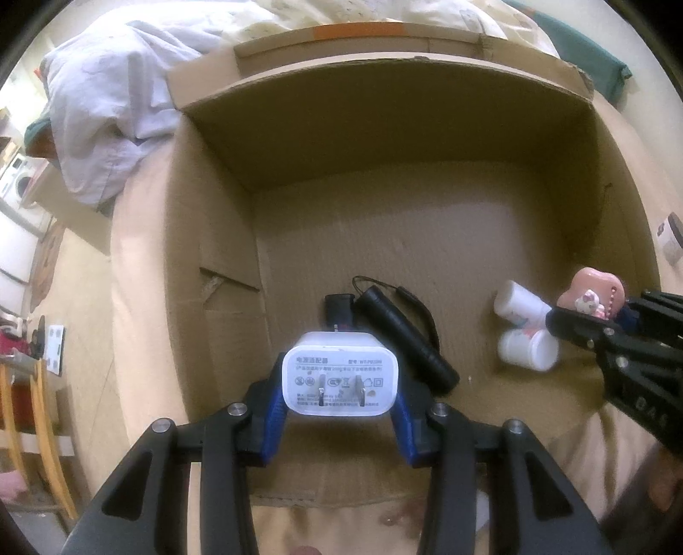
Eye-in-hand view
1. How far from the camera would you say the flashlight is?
15.7 cm
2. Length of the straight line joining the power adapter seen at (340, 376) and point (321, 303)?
9.5 cm
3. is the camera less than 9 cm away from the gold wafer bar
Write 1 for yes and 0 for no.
not in this picture
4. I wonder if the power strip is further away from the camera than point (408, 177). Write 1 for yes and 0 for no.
not in frame
